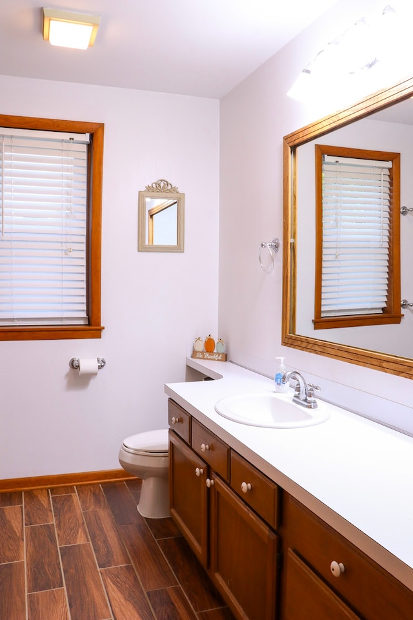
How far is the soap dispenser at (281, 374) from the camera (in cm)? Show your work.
Edges: (279, 356), (280, 392)
True size ≈ 16.0 cm
Size in the image = √((280 - 279)² + (392 - 356)²) = 36 px
Focal length ≈ 530 px
Depth = focal length × true size / size in the image = 530 × 16.0 / 36 = 235.6 cm
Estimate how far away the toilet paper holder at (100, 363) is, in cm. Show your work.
Edges: (68, 363), (106, 363)
True size ≈ 23.0 cm
Size in the image = 106 - 68 = 38 px
Depth = focal length × true size / size in the image = 530 × 23.0 / 38 = 320.8 cm
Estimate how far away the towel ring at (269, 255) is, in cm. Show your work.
Edges: (276, 238), (266, 272)
True size ≈ 18.9 cm
Size in the image = √((276 - 266)² + (272 - 238)²) = 35 px
Depth = focal length × true size / size in the image = 530 × 18.9 / 35 = 286.2 cm
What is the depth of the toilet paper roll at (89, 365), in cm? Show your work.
Edges: (78, 369), (98, 369)
True size ≈ 12.4 cm
Size in the image = 98 - 78 = 20 px
Depth = focal length × true size / size in the image = 530 × 12.4 / 20 = 328.6 cm
